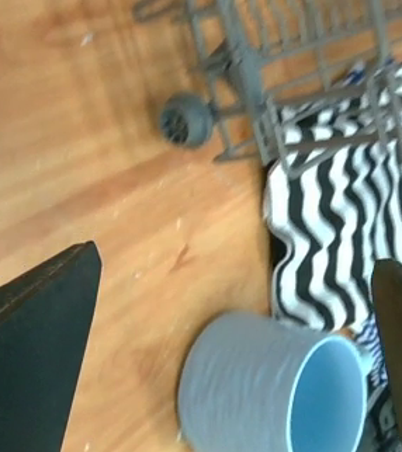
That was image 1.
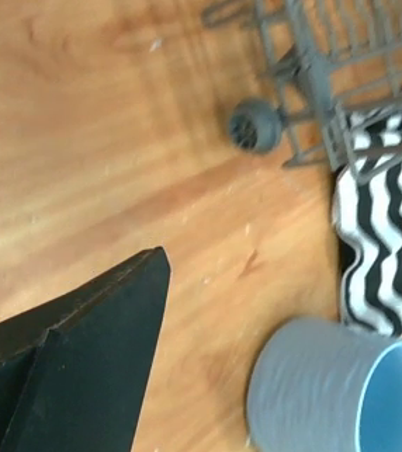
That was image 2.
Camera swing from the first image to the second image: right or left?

left

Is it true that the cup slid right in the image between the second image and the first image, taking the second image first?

no

